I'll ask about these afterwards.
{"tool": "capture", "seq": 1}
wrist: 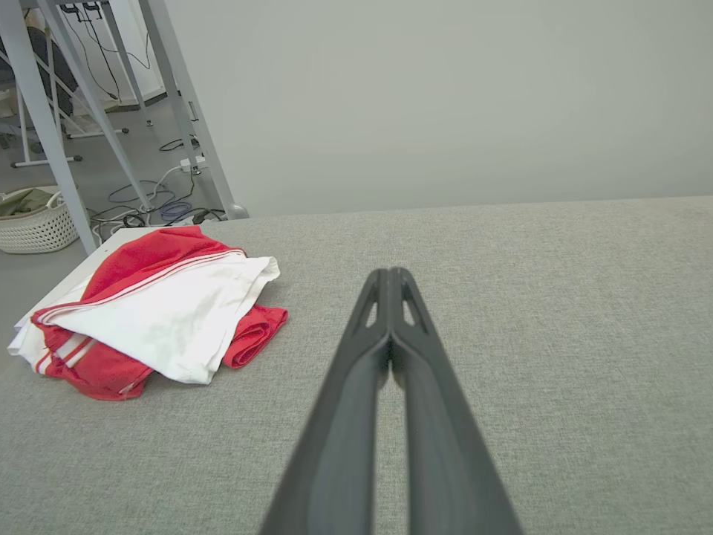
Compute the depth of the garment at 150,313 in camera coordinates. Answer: 28.3 cm from the camera.
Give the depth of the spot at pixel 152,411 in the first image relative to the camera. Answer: Looks like 27.0 cm.
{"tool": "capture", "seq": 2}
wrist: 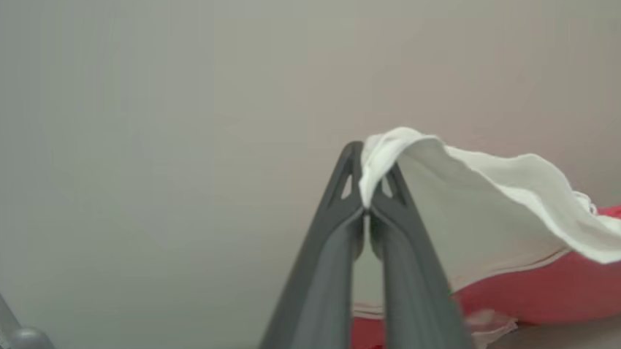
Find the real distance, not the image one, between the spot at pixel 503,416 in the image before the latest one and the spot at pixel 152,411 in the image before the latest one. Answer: Close to 24.6 cm.
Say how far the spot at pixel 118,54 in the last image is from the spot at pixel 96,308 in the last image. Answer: Roughly 31.6 cm in a straight line.
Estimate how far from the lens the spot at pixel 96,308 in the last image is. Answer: I'd estimate 46.6 cm.
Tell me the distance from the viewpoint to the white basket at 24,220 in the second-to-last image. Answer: I'd estimate 111.6 cm.
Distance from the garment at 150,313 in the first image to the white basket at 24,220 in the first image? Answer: Approximately 121.0 cm.
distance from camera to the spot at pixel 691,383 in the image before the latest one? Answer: About 22.6 cm from the camera.
